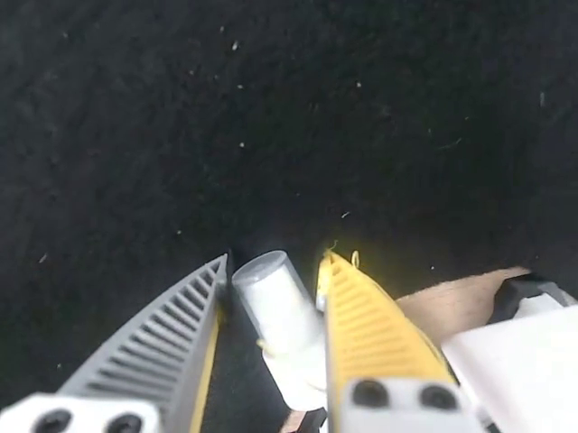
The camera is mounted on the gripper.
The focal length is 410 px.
> Range to pixel (487, 66)? Report lengths in metres. A rough figure will do.
0.12 metres
> Range to the black tabletop @ (271, 108)? Report lengths in metres. A rough figure will do.
0.12 metres
> Range to pixel (413, 314)? Report lengths in metres. A rough figure will do.
0.15 metres
> Range to pixel (519, 215)? Report lengths in metres. A rough figure will do.
0.14 metres
> Range to pixel (534, 88)? Report lengths in metres. A rough figure will do.
0.12 metres
> Range to pixel (104, 295)? Report lengths in metres. A rough figure will do.
0.13 metres
